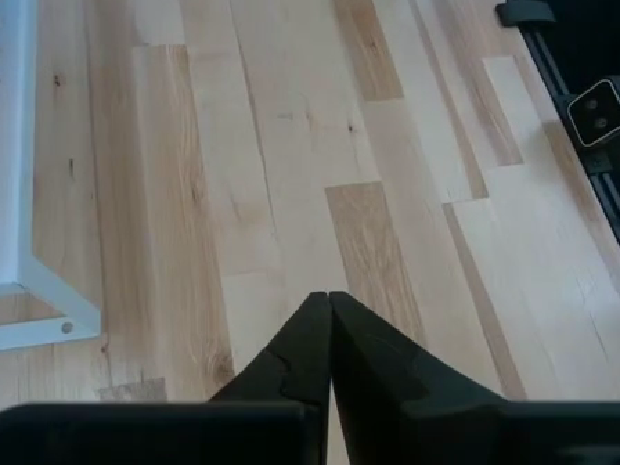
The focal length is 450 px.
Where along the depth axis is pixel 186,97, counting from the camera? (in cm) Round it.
I'd say 35 centimetres.

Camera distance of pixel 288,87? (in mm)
Estimated at 373 millimetres.

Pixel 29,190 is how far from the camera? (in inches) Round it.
It's roughly 7 inches from the lens.

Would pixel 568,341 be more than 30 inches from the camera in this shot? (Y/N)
N

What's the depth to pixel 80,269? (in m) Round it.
That's 0.29 metres.

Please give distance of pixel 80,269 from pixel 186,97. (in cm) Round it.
About 15 centimetres.

